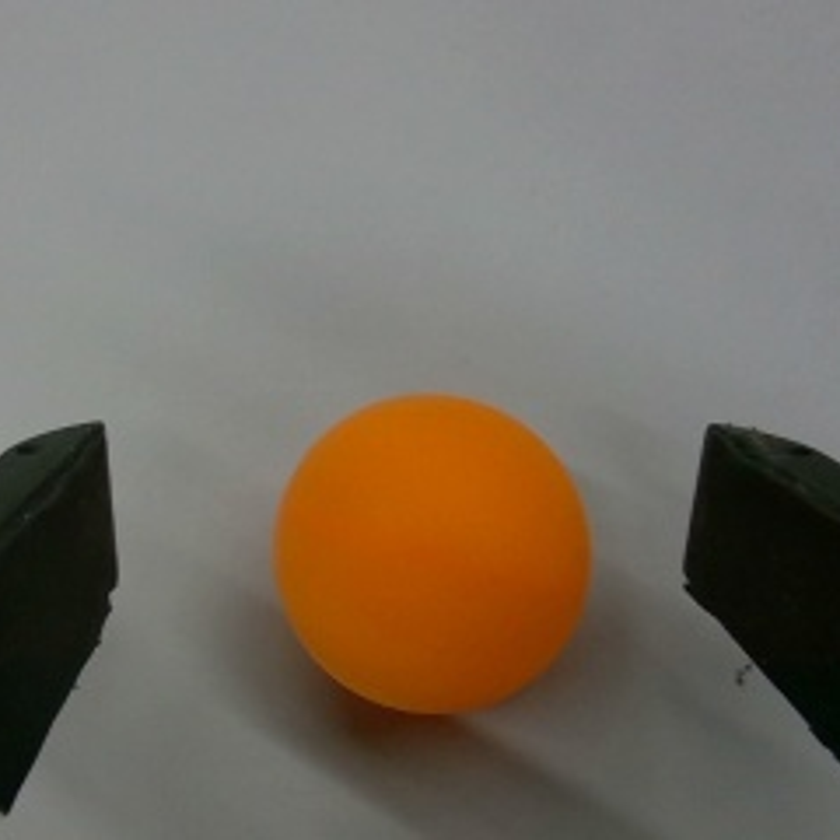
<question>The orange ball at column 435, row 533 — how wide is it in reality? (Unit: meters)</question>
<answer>Maybe 0.038 m.</answer>
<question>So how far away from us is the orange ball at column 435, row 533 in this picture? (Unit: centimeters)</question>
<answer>Depth: 8.5 cm.</answer>
